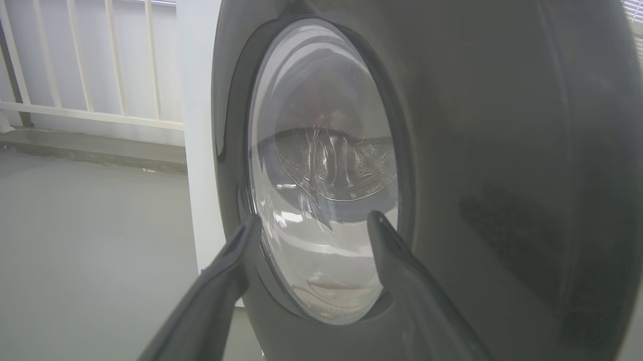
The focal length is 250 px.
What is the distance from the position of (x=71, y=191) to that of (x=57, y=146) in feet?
1.546

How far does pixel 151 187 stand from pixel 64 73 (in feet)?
2.563

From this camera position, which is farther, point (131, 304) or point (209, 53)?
point (131, 304)

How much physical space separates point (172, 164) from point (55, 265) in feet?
2.445

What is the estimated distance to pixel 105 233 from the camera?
84.5 centimetres

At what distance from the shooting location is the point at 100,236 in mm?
828

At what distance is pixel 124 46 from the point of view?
3.773 ft

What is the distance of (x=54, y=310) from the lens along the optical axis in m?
0.569

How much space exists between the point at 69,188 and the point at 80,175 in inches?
5.88

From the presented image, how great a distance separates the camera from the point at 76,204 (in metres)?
0.964

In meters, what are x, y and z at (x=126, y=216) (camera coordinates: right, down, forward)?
(-0.764, 0.087, 0.951)

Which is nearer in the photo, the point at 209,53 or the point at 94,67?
the point at 209,53

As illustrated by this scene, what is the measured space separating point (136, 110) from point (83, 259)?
90.0cm

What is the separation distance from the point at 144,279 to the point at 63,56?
1.308 m

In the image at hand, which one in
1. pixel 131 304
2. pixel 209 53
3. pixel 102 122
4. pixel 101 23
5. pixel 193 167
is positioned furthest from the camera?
pixel 102 122

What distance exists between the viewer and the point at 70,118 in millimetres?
1364

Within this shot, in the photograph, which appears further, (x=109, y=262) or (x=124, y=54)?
(x=124, y=54)

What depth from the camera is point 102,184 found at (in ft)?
3.716

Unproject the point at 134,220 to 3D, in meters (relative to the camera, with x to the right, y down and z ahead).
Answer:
(-0.720, 0.101, 0.934)

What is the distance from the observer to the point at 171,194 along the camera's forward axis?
3.752ft

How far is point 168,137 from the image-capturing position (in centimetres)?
142.8

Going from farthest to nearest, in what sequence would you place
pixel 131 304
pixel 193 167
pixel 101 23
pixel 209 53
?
1. pixel 101 23
2. pixel 131 304
3. pixel 193 167
4. pixel 209 53

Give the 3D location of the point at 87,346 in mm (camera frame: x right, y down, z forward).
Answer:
(-512, 333, 510)
